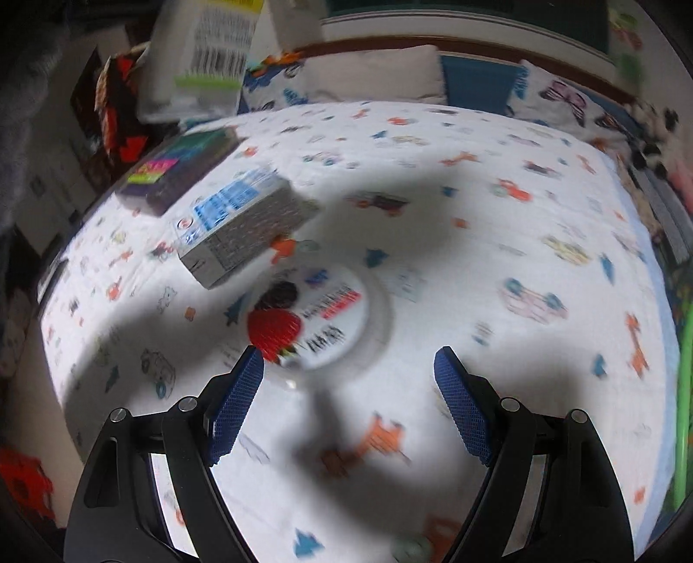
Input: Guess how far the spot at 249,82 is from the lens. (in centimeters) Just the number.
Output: 109.3
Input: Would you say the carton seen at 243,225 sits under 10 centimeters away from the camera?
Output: no
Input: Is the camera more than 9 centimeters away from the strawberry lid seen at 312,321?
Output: yes
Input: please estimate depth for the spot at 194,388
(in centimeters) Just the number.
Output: 14.7
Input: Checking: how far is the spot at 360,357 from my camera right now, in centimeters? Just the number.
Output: 14.6
